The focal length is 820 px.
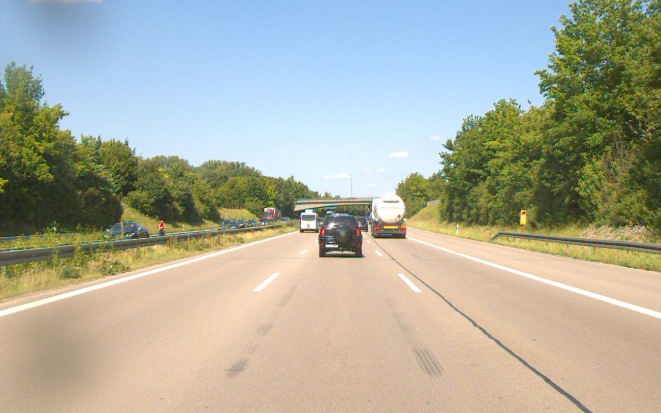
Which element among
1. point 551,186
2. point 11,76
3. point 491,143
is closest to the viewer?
point 551,186

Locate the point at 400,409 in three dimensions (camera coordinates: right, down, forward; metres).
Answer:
(0.57, 1.59, 6.72)

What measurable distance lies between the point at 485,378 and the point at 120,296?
10183 millimetres

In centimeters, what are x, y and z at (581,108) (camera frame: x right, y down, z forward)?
(1476, -546, 4788)

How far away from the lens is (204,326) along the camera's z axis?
1198 centimetres

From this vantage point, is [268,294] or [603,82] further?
[603,82]

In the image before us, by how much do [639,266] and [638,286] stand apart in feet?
27.7

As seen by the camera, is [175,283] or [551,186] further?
[551,186]

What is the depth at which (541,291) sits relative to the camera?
17662mm

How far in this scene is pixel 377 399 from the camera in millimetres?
7056

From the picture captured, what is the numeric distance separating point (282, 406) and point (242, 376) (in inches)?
54.7

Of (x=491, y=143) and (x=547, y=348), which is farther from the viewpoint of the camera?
(x=491, y=143)

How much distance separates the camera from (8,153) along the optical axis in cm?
7020

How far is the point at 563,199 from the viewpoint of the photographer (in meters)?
50.9

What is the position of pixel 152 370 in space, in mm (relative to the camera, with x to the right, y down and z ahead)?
(-1822, 1602, 8432)

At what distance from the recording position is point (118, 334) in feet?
36.4

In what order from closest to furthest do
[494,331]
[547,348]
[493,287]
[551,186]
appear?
[547,348] < [494,331] < [493,287] < [551,186]

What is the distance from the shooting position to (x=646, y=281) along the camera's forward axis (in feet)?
66.6

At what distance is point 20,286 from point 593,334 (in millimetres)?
12677

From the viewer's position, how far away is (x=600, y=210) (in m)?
44.8

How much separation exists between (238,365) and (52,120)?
2925 inches

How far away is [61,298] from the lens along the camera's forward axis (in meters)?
16.1

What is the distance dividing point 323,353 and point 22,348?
3.67 metres
